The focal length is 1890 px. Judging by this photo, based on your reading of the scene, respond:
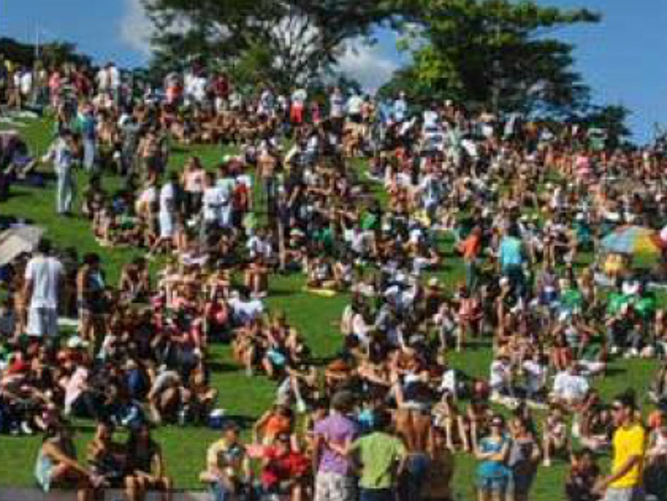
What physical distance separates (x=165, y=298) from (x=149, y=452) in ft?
27.8

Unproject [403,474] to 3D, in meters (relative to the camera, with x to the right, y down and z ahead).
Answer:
(0.57, 1.83, 15.46)

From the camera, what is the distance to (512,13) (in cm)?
6437

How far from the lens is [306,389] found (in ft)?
77.2

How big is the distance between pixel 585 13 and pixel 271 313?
40.3 m

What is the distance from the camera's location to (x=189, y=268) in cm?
2799

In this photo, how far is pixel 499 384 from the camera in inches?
995

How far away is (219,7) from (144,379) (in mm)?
47120

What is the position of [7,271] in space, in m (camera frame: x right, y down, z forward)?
(-4.68, 0.31, 27.08)

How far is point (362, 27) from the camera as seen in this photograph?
68.1 meters

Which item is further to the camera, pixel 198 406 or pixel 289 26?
pixel 289 26

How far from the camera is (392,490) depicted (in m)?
14.8

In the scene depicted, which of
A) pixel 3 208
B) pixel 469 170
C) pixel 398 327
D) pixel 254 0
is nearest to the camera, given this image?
pixel 398 327

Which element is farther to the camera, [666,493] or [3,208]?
[3,208]

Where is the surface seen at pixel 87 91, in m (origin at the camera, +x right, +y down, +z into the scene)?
(-5.41, -3.50, 41.59)

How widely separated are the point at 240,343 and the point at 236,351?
13 cm

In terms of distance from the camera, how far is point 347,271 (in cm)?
3029

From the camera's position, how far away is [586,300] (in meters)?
30.3

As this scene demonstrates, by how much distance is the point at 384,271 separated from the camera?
30.2m

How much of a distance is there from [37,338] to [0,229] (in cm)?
648

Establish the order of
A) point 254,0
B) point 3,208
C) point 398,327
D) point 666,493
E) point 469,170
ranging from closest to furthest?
point 666,493, point 398,327, point 3,208, point 469,170, point 254,0

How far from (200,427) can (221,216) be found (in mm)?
8556

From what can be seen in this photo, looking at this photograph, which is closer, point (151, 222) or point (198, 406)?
point (198, 406)
